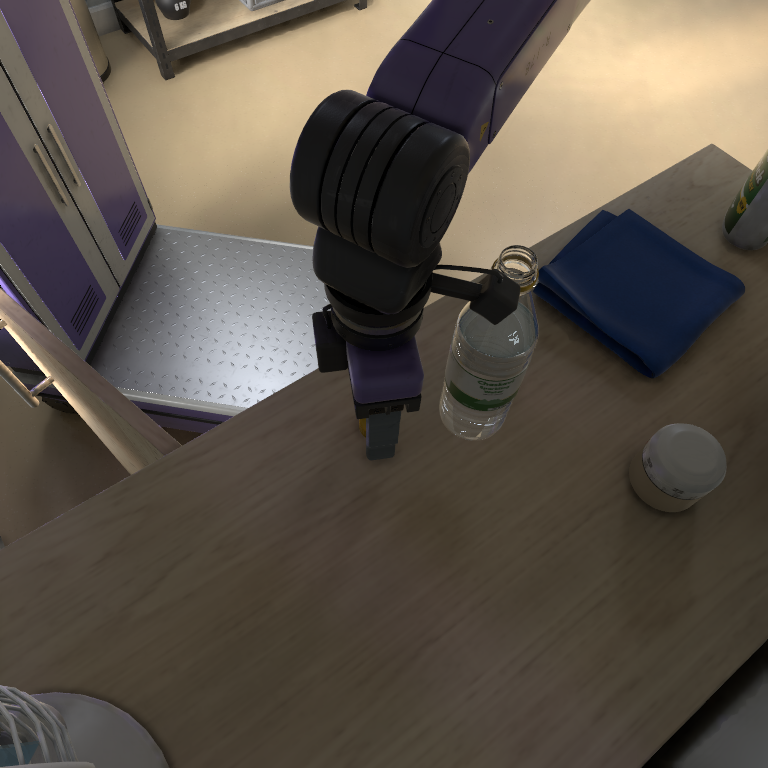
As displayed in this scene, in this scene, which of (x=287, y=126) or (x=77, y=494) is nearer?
(x=77, y=494)

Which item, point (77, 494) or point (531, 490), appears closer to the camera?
point (531, 490)

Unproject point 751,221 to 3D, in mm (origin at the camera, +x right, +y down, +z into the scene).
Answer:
(400, -177, 668)

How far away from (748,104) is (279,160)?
1.726 meters

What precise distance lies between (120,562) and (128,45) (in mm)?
2466

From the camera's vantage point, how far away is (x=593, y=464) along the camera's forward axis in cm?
56.1

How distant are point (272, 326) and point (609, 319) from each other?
38.28 inches

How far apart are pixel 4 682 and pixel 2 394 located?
4.304 ft

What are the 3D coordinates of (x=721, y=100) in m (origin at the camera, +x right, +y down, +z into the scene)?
(1.247, -1.047, 2.264)

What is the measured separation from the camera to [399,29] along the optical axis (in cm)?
245.2

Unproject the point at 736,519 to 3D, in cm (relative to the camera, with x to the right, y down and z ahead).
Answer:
(30.9, 11.9, 53.7)

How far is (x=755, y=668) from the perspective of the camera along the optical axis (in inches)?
19.99

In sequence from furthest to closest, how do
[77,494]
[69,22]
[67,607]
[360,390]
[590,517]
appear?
[77,494], [69,22], [590,517], [67,607], [360,390]

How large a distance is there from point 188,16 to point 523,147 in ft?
4.405

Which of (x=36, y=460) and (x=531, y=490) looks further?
(x=36, y=460)

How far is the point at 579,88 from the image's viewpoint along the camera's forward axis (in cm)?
228.0

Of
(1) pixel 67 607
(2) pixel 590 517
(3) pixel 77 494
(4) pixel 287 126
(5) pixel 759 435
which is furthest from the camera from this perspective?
(4) pixel 287 126

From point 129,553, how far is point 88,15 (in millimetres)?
2246

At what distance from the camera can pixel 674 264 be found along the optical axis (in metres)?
0.662

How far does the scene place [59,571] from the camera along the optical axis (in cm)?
50.0

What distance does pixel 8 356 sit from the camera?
1297 mm

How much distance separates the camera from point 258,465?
55.2 cm

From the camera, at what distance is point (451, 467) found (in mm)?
556
